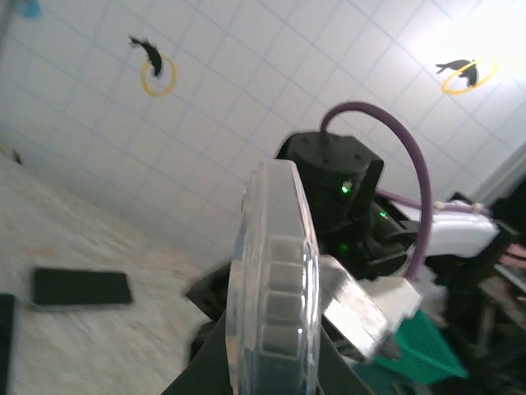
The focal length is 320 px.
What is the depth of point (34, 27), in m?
0.606
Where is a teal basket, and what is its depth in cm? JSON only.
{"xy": [428, 361], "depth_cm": 79.2}
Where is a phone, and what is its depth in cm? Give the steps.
Pixel: (61, 290)
Edge pixels: (31, 288), (130, 292)
Size in pixels = √((130 - 31)² + (292 - 288)²) = 99 px
Physical size ≈ 14.2 cm
Distance from the camera = focal length × physical size / size in pixels = 320 × 14.2 / 99 = 45.9 cm
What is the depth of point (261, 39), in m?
0.626
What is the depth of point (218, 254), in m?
0.814
